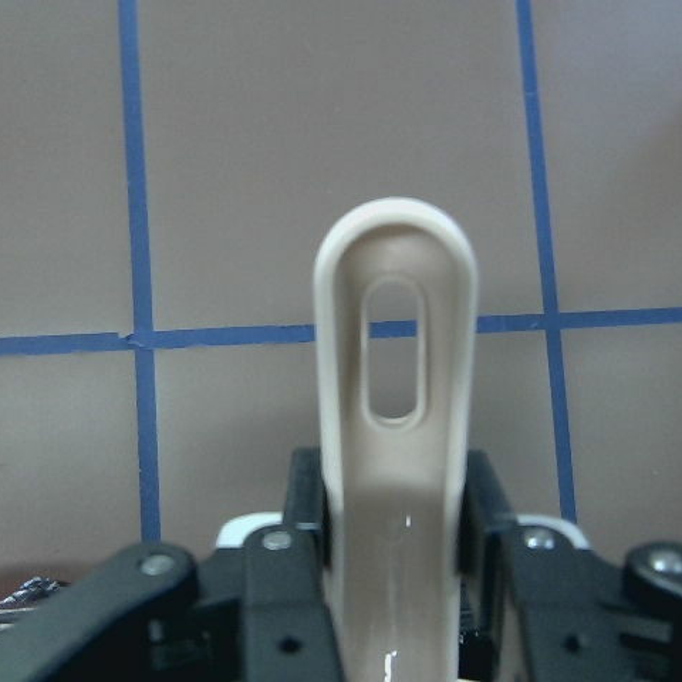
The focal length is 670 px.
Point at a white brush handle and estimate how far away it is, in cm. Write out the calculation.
Position in the image: (394, 472)
Edge pixels: (321, 440), (465, 440)
Size in pixels = 465 - 321 = 144 px
Actual size: about 3.1 cm
Distance = focal length * actual size / size in pixels = 670 * 3.1 / 144 = 14.4 cm
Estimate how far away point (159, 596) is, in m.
0.096
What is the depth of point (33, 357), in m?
0.332
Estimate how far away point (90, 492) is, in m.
0.333
